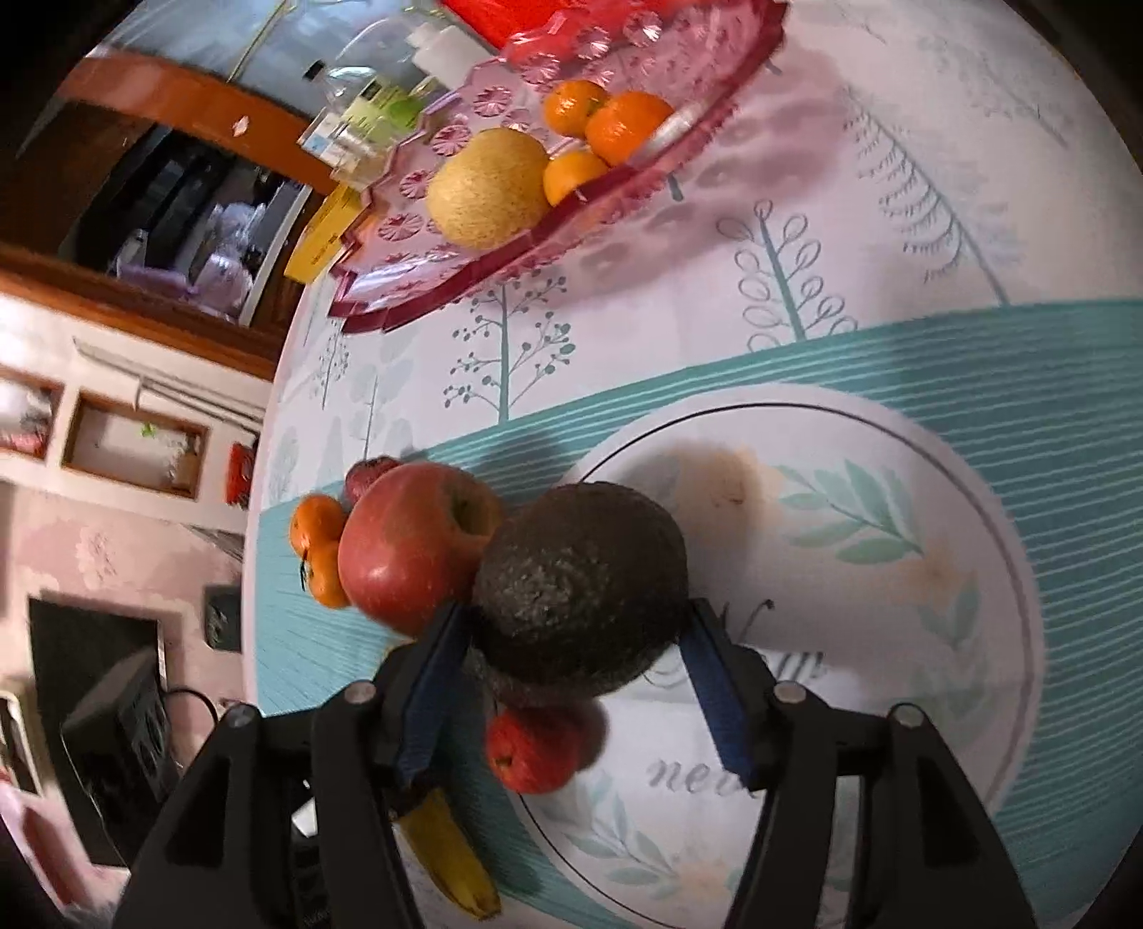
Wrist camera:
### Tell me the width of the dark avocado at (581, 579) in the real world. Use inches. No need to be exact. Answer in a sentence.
The real width of the dark avocado at (581, 579) is roughly 2 inches.

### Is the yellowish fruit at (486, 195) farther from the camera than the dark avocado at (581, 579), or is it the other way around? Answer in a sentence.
Comparing how far the yellowish fruit at (486, 195) and the dark avocado at (581, 579) are from the camera, the farther is the yellowish fruit.

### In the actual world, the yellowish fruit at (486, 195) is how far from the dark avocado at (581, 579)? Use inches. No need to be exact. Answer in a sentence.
In the real scene, the yellowish fruit at (486, 195) and the dark avocado at (581, 579) are separated by 7 inches, point to point.

